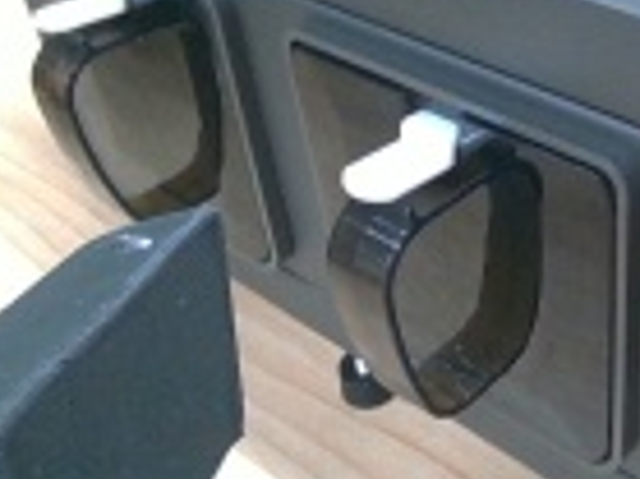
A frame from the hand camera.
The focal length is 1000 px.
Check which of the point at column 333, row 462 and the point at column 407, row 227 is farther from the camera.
The point at column 333, row 462.

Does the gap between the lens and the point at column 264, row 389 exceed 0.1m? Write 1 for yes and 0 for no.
1

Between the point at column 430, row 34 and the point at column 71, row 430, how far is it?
0.120m.

